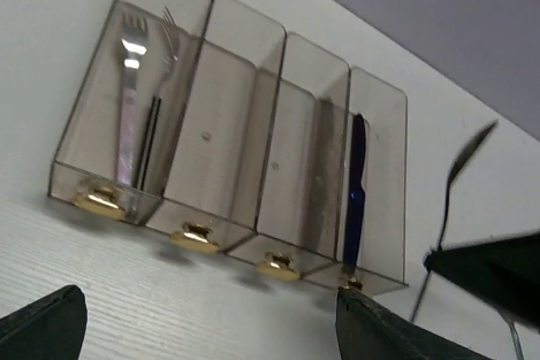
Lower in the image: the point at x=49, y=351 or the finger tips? The point at x=49, y=351.
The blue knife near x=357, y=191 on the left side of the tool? No.
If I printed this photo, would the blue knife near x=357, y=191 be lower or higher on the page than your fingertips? Higher.
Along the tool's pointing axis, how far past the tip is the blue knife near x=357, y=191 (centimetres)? Roughly 28.4 cm.
